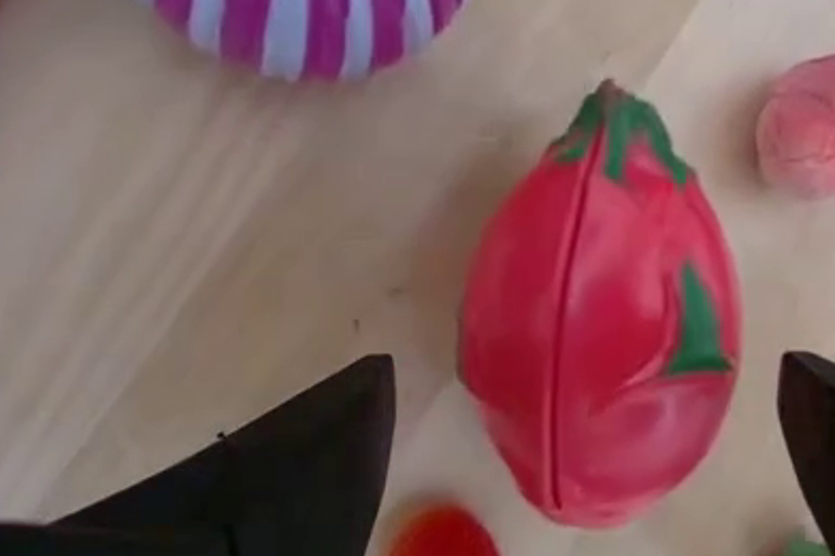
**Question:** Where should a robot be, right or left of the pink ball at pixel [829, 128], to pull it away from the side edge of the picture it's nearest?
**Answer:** left

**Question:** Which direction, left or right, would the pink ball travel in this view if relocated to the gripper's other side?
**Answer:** left

